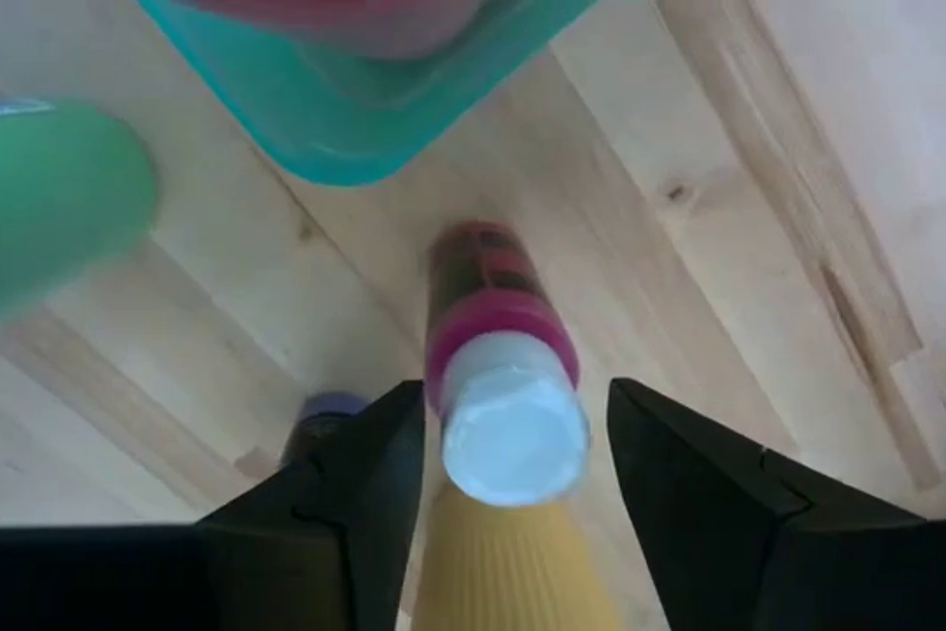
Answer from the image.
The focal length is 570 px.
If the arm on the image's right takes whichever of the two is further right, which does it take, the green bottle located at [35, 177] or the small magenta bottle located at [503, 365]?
The small magenta bottle
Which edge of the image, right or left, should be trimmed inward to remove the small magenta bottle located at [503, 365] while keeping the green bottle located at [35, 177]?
Right
